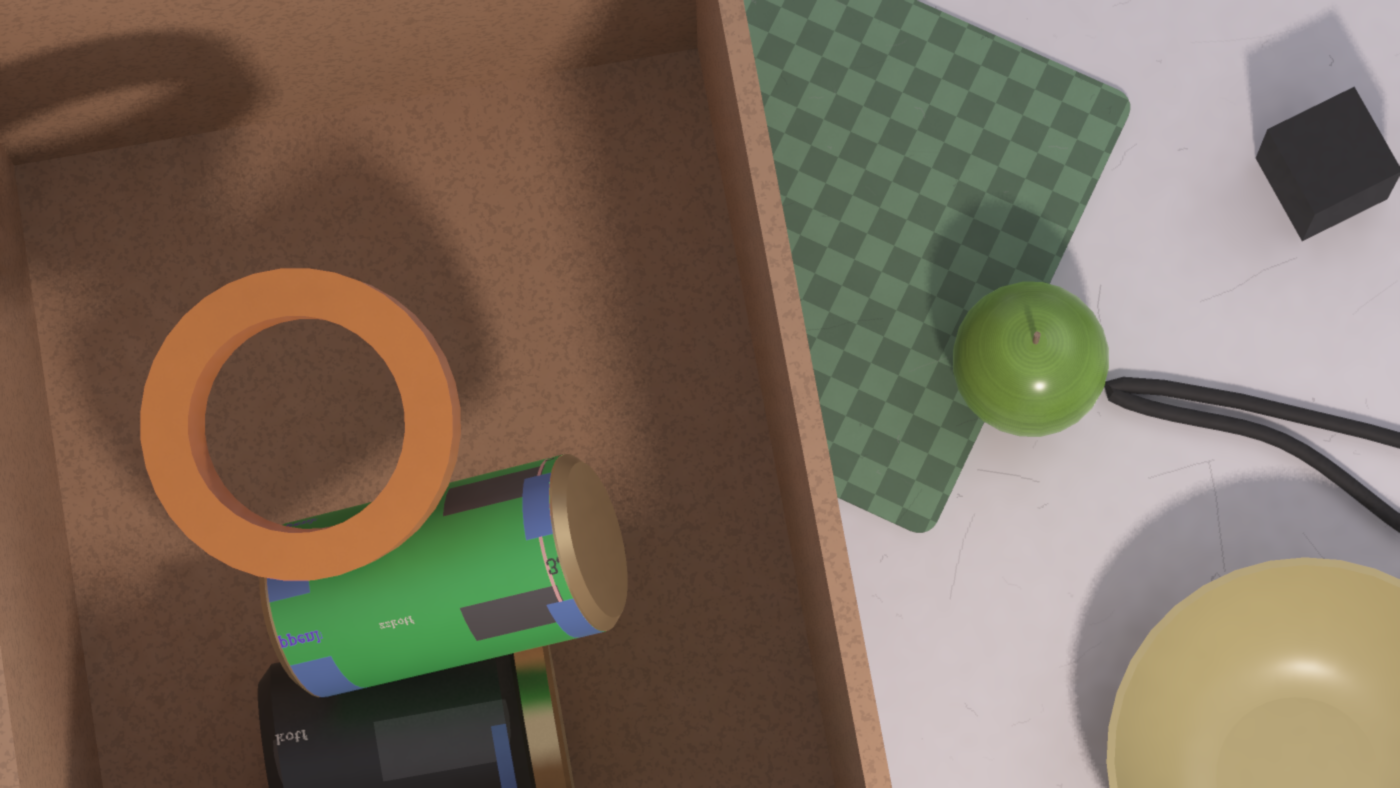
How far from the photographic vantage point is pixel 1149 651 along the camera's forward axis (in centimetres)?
158.7

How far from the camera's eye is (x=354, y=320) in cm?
144.4

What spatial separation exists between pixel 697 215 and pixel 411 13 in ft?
0.515

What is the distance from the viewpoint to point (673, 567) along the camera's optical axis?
1.640 m

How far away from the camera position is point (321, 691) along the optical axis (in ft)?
4.990

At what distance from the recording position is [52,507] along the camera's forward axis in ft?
5.302

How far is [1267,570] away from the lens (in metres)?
1.592

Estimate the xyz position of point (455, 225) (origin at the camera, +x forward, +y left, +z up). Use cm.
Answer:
(167.4, 9.9, 6.8)

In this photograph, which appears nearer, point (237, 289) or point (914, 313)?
point (237, 289)

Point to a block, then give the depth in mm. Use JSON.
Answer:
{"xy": [1328, 163], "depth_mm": 1641}

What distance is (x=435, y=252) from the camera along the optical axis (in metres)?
1.672

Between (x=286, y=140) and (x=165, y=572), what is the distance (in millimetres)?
184

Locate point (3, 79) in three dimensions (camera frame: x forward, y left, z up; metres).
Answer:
(1.581, 0.266, 0.120)

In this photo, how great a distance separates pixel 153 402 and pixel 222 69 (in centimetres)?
21.4

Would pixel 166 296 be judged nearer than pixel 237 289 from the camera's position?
No

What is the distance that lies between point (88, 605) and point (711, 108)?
1.043 ft

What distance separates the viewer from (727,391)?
1.657 meters
